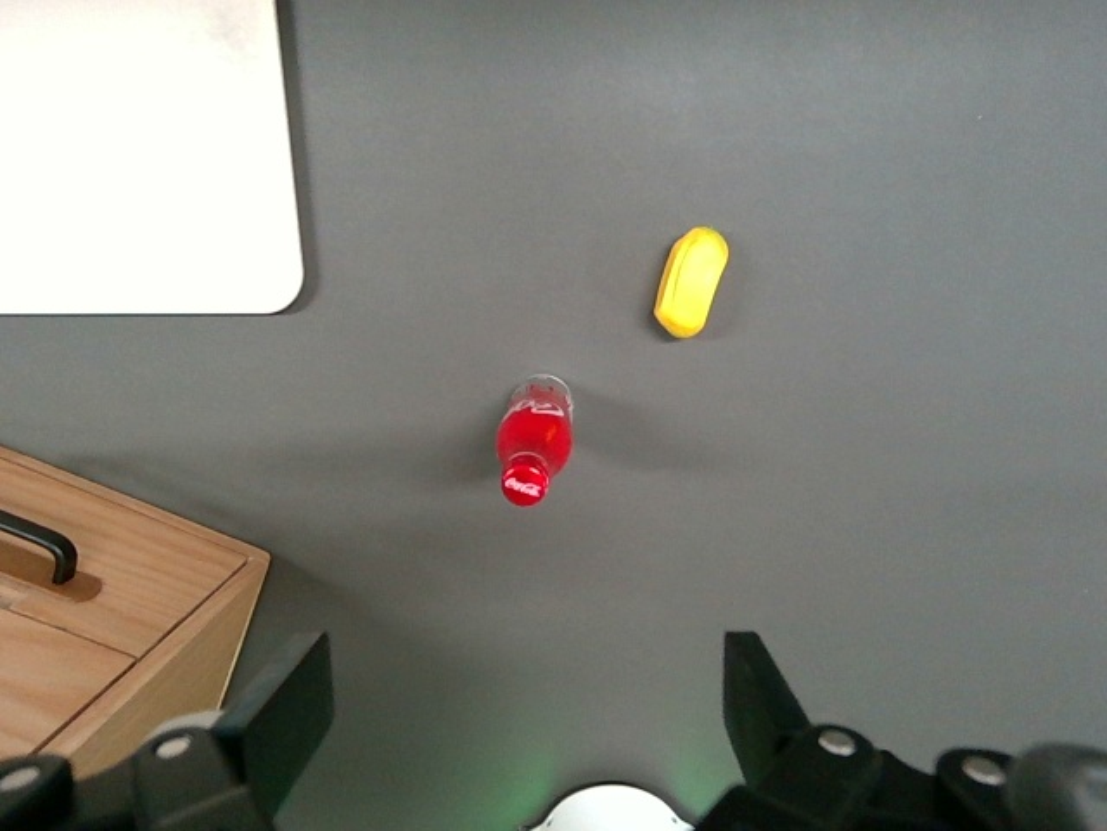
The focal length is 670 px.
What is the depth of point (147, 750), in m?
0.096
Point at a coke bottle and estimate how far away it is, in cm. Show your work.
Location: (537, 428)
Edges: (497, 440), (571, 440)
Apparent size = 571 − 497 = 74 px
Actual size ≈ 5.1 cm
Depth = focal length × actual size ÷ apparent size = 670 × 5.1 ÷ 74 = 46.2 cm
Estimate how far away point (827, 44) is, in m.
0.480
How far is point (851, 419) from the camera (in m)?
0.557
